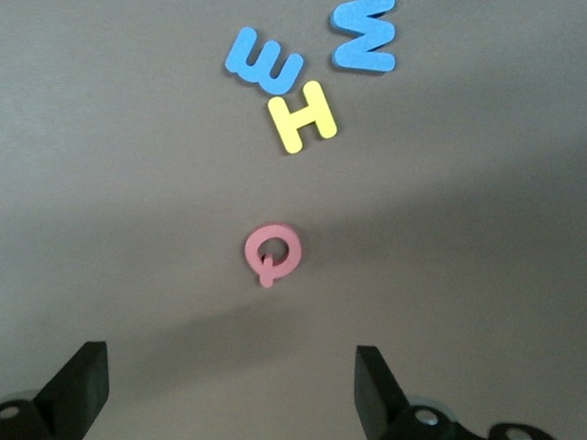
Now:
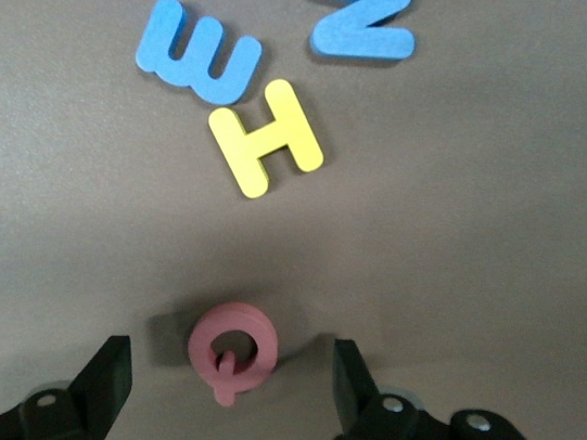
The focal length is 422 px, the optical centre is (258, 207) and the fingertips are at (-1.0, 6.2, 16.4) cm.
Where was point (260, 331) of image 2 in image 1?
[292, 239]
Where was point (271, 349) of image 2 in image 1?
[298, 251]
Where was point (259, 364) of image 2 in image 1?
[290, 260]
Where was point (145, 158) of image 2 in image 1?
[225, 126]
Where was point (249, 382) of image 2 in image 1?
[283, 271]
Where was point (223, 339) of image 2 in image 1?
[266, 243]
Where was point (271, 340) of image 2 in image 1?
[298, 246]
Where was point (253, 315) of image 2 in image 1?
[287, 229]
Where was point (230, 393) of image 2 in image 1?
[270, 279]
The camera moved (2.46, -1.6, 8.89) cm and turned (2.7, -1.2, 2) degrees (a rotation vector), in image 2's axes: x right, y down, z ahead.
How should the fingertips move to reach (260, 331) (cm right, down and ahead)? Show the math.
In image 1: (292, 239)
Lens distortion: small
With the camera's turn undone = (292, 239) rotated by (-2.7, 1.2, -2) degrees = (303, 258)
Shift in y = 258 - 331 = -73 px
Pixels from centre = 258 - 207 = 51 px
Depth = (focal length * move down - pixels from centre * move ahead) / shift = (422 * (-1.6) - 51 * 8.89) / (-73) = (-675.2 - 453.39) / (-73) = -1128.59 / (-73) = 15.5 cm
Right of the camera = (x - centre x) * depth / focal length = (260 - 258) * 15.5 / 422 = 0.1 cm
Down from the camera = (y - centre y) * depth / focal length = (331 - 207) * 15.5 / 422 = 4.6 cm
From the fingertips = (right, down, depth) - fingertips = (0.1, 4.6, 15.5) - (-1.0, 6.2, 16.4) = (1.1, -1.6, -0.9) cm
Between the fingers? maybe
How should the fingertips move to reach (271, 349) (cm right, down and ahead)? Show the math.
In image 1: (298, 251)
Lens distortion: small
With the camera's turn undone = (298, 251) rotated by (-2.7, 1.2, -2) degrees = (309, 270)
Shift in y = 270 - 349 = -79 px
Pixels from centre = 270 - 207 = 63 px
Depth = (focal length * move down - pixels from centre * move ahead) / shift = (422 * (-1.6) - 63 * 8.89) / (-79) = (-675.2 - 560.07) / (-79) = -1235.27 / (-79) = 15.6 cm
Right of the camera = (x - centre x) * depth / focal length = (271 - 258) * 15.6 / 422 = 0.5 cm
Down from the camera = (y - centre y) * depth / focal length = (349 - 207) * 15.6 / 422 = 5.2 cm
From the fingertips = (right, down, depth) - fingertips = (0.5, 5.2, 15.6) - (-1.0, 6.2, 16.4) = (1.5, -1.0, -0.8) cm
Between the fingers? yes
